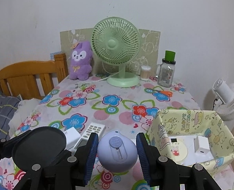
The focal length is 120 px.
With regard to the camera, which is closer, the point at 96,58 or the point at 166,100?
the point at 166,100

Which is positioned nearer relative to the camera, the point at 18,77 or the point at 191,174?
the point at 191,174

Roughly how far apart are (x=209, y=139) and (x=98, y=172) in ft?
1.032

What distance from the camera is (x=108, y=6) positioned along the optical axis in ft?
1.781

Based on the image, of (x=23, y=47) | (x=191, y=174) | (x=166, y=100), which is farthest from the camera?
(x=23, y=47)

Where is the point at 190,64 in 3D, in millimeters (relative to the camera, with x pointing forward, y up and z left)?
(655, 205, -466)

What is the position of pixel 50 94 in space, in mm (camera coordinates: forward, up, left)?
(522, 9, 316)

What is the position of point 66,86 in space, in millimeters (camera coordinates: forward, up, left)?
(585, 45, 261)

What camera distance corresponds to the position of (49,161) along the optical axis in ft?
0.320

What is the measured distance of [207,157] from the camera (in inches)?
8.92

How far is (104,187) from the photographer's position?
19.4cm

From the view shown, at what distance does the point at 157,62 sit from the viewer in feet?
2.243

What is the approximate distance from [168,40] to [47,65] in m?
0.767

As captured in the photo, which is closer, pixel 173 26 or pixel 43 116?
pixel 43 116

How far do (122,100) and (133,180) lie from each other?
31.2cm

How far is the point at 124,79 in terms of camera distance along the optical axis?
60.5cm

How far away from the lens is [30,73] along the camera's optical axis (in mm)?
727

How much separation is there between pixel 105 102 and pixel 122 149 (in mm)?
365

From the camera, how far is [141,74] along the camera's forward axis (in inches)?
25.89

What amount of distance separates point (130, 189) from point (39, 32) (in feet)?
3.060

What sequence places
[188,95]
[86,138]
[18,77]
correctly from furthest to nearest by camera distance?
[18,77] → [188,95] → [86,138]

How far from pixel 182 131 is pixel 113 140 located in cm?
26.0

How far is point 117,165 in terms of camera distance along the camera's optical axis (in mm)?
95
